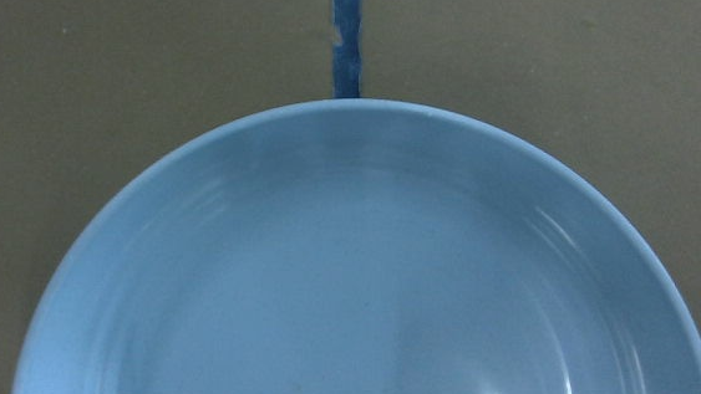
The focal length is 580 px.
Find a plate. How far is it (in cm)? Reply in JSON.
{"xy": [365, 266], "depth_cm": 18.4}
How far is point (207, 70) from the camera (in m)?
0.195
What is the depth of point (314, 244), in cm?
18.5
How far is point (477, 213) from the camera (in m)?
0.180
